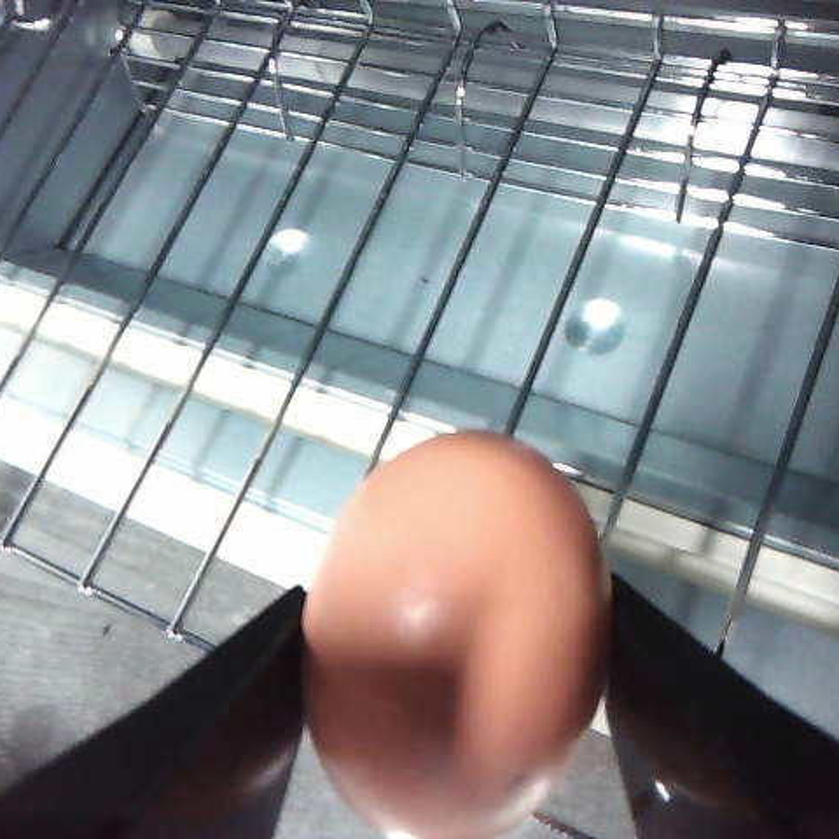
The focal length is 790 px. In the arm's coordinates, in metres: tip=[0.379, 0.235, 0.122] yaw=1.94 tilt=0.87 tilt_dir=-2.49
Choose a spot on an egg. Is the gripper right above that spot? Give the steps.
Egg: pixel (457, 630)
Spot straight below the gripper: (458, 606)
Offset right in the picture ≈ 0.009 m
Offset up in the picture ≈ -0.010 m
Picture right, in the arm's axes = (cos(yaw), sin(yaw)) = (cos(1.94), sin(1.94)) = (-0.361, 0.933)
Picture up, in the arm's axes = (-sin(yaw), cos(yaw)) = (-0.933, -0.361)
Move = offset right × picture right + offset up × picture up = 0.009 × (-0.361, 0.933) + (-0.010) × (-0.933, -0.361) = (0.006, 0.012) m
Goal = tip + move = (0.379, 0.235) + (0.006, 0.012) = (0.385, 0.247) m
Length of the move = √(0.006² + 0.012²) = 0.013 m
Lined up (within 0.02 m)? 0.013 < 0.02, so yes
